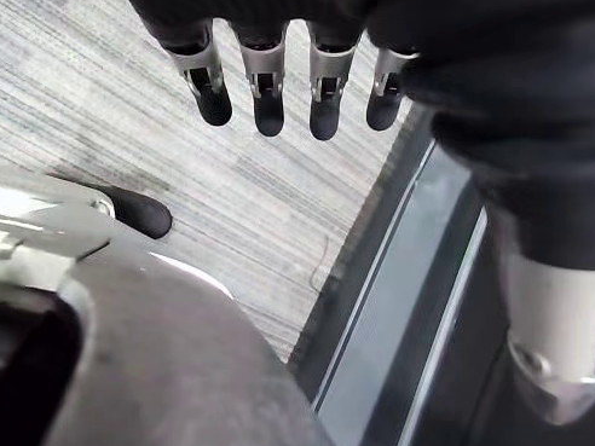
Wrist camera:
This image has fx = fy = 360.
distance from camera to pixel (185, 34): 10.2 cm
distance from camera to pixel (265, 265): 65.1 cm
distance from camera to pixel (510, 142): 6.2 cm
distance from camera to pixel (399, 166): 72.8 cm
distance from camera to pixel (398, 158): 76.6 cm
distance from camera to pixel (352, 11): 6.8 cm
